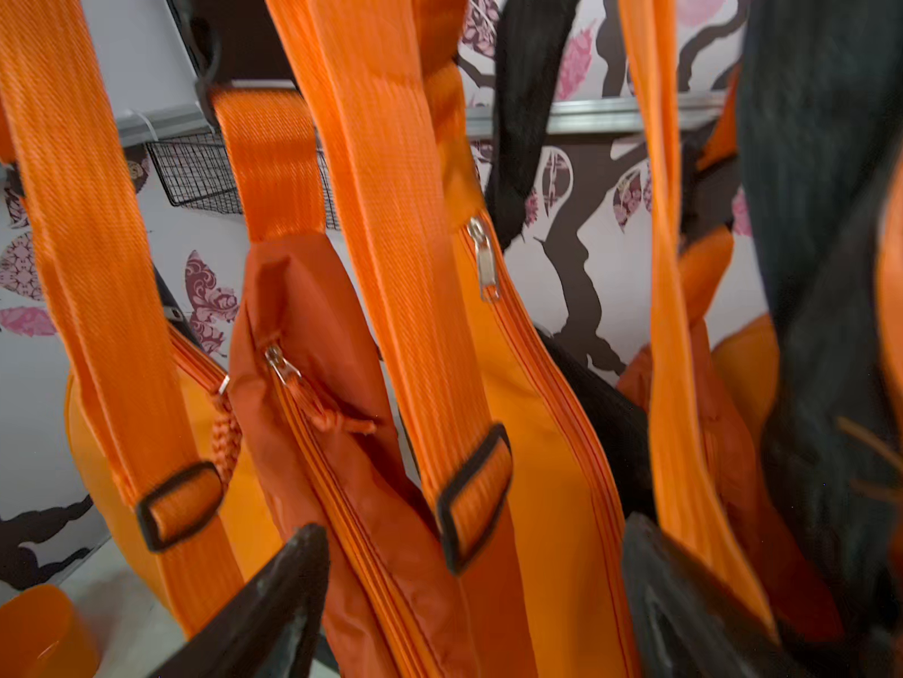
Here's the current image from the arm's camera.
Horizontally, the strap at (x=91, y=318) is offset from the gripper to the left.
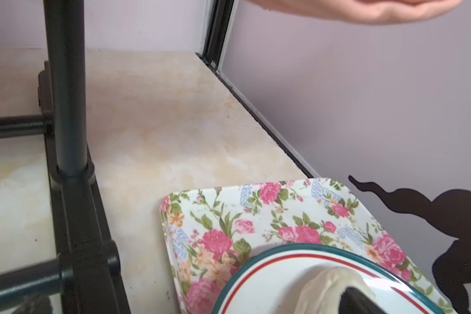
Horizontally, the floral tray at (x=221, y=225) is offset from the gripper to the right.
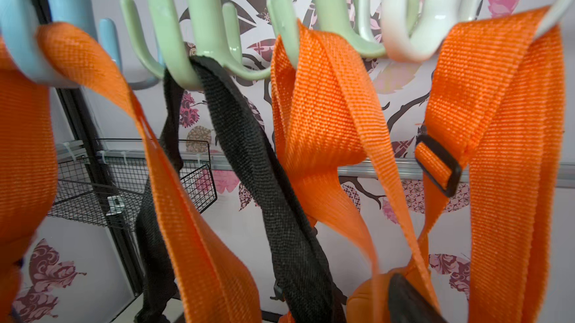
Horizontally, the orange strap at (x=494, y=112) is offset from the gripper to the right.
